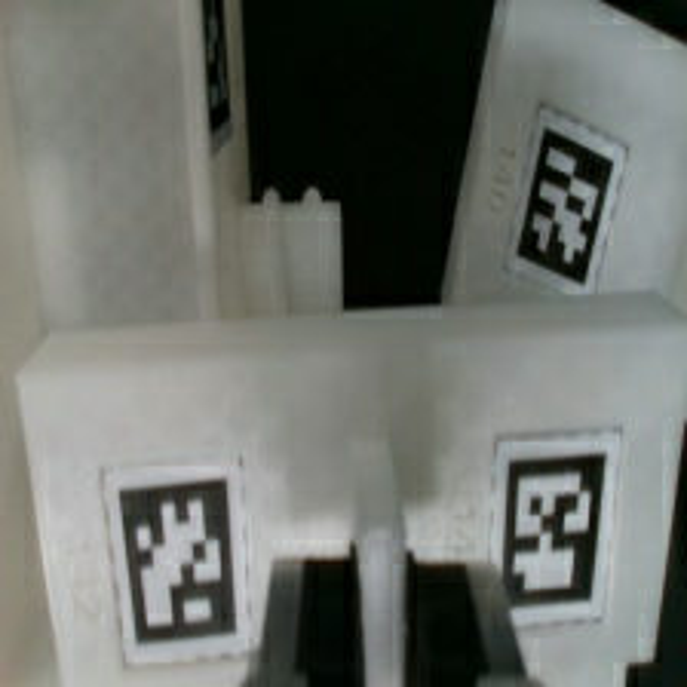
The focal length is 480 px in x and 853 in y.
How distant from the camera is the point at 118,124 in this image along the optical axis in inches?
3.91

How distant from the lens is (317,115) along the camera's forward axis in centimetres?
13.5

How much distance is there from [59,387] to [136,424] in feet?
0.040

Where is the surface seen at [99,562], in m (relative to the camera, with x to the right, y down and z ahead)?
(-0.042, 0.021, 0.082)

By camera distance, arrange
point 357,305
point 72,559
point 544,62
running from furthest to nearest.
point 357,305 > point 544,62 > point 72,559

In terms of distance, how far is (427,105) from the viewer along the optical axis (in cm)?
13.6

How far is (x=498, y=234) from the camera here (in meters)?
0.131

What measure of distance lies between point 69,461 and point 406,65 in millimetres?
98

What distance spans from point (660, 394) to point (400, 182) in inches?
2.96

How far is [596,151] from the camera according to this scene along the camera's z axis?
0.418 feet

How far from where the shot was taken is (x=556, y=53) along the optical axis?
12.3 cm

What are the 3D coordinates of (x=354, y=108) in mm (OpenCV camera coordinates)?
(2, -36, 136)

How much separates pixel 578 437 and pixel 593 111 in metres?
0.064

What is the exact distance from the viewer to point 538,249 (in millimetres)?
132

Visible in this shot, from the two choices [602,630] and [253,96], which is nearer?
[602,630]

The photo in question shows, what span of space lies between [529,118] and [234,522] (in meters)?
0.093

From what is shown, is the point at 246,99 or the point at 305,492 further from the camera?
the point at 246,99

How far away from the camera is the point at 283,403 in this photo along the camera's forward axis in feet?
0.263

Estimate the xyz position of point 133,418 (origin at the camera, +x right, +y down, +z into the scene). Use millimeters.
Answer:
(-35, 7, 79)

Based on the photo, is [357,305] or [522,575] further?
[357,305]

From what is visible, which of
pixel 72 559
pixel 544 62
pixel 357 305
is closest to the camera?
pixel 72 559

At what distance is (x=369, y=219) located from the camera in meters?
0.141
